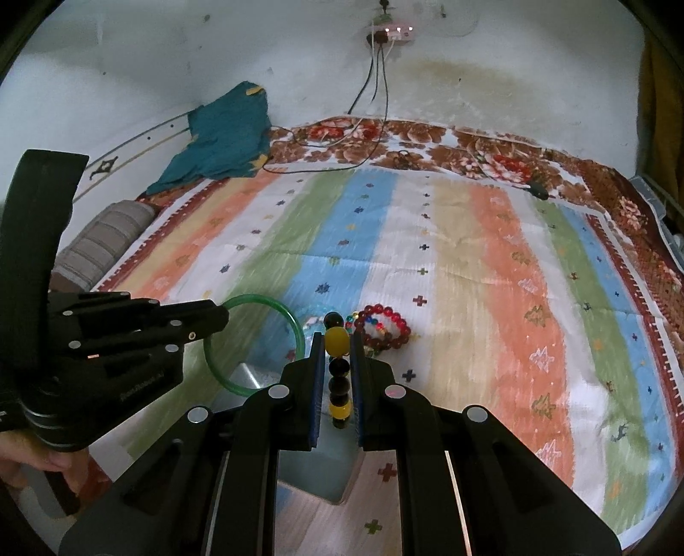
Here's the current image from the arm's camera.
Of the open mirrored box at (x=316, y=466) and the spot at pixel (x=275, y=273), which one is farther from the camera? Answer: The spot at pixel (x=275, y=273).
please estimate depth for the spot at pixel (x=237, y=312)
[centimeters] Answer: 36.6 cm.
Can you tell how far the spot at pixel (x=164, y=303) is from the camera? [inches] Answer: 15.3 in.
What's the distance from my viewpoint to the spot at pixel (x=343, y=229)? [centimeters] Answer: 50.2 cm.
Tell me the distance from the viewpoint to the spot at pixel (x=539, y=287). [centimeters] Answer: 35.1 cm.
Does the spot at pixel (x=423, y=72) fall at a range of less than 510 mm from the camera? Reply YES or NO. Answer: NO.
